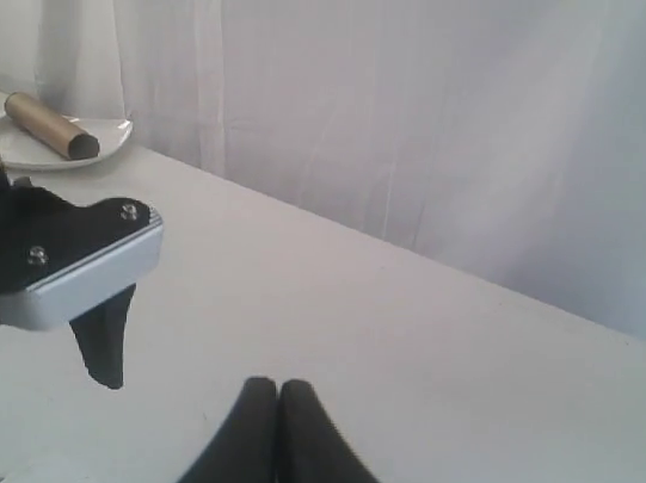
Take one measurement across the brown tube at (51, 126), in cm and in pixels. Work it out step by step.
True size ~ 5.0 cm
Edges: (41, 142), (60, 114)
Apparent size = sqrt((60 - 41)**2 + (142 - 114)**2) = 34 px
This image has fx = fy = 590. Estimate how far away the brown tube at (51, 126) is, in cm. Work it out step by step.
Distance from the camera = focal length * true size / apparent size = 590 * 5.0 / 34 = 86.8 cm
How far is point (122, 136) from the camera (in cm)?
91.3
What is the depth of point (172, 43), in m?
0.822
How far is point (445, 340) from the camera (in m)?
0.587
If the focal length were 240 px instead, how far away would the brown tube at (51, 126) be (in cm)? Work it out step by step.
Distance from the camera = focal length * true size / apparent size = 240 * 5.0 / 34 = 35.3 cm
